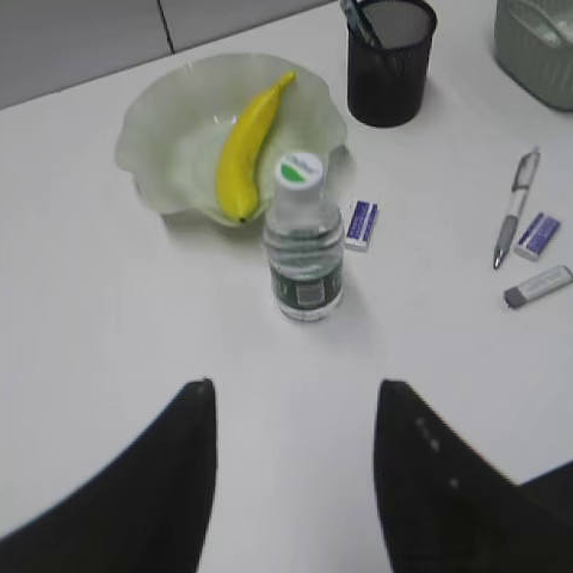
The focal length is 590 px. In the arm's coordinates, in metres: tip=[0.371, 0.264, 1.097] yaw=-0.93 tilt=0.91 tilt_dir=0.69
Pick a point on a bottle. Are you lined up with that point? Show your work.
Bottle: pixel (303, 239)
Going straight down, the gripper lands at: (316, 557)
Gap right in the image ~ -0.003 m
Gap up in the image ~ 0.178 m
Image right, in the arm's axes = (cos(yaw), sin(yaw)) = (cos(-0.93), sin(-0.93)) = (0.598, -0.802)
Image up, in the arm's axes = (-sin(yaw), cos(yaw)) = (0.802, 0.598)
Move = gap right * image right + gap up * image up = -0.003 * (0.598, -0.802) + 0.178 * (0.802, 0.598) = (0.141, 0.109) m
New position = tip + move = (0.371, 0.264) + (0.141, 0.109) = (0.512, 0.373) m
Length of the move = sqrt(0.141**2 + 0.109**2) = 0.178 m
Lined up (within 0.02 m)? 0.178 >= 0.02, so no
